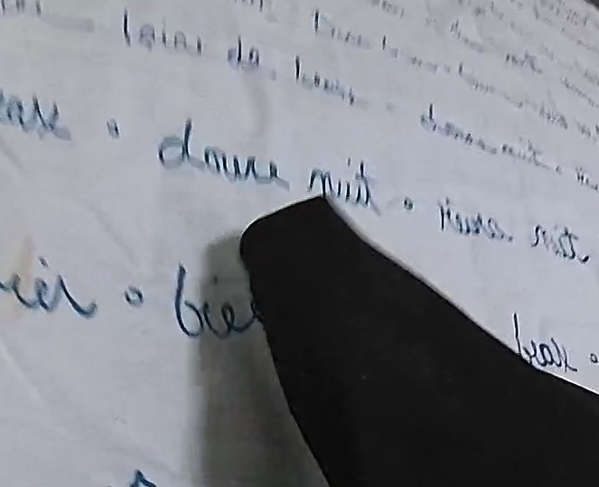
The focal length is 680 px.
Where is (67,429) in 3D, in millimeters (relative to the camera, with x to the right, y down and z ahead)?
(-56, 41, 150)

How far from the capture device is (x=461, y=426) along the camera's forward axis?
0.176m

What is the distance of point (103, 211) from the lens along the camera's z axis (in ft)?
0.648

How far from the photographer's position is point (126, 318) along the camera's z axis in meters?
0.179

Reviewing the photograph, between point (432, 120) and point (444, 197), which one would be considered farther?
point (432, 120)

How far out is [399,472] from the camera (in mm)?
160

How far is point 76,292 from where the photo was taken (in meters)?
0.176

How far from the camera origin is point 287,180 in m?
0.248

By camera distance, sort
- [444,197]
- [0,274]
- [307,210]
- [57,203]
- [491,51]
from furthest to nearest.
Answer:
[491,51], [444,197], [307,210], [57,203], [0,274]

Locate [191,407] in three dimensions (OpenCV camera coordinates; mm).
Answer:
(-29, 41, 171)

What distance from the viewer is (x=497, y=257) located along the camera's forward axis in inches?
11.31

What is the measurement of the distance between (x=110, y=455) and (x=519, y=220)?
0.762 feet

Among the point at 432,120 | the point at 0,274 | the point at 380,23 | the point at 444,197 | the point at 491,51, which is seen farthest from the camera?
the point at 491,51

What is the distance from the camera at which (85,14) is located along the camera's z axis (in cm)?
25.7

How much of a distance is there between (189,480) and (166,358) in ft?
0.114

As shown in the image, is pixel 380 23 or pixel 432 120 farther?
pixel 380 23

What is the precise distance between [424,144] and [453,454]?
0.593ft

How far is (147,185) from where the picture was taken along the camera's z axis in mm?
214

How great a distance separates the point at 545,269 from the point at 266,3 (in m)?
0.194

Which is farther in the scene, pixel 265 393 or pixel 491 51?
pixel 491 51

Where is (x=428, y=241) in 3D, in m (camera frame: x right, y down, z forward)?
(0.051, -0.001, 0.268)

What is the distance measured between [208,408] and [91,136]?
10.0 centimetres

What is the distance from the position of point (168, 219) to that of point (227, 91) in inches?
3.09
